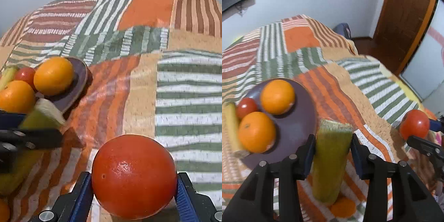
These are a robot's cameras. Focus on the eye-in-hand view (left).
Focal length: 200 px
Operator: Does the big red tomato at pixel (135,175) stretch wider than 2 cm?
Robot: yes
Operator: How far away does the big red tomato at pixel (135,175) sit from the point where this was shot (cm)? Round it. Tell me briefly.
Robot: 10 cm, roughly.
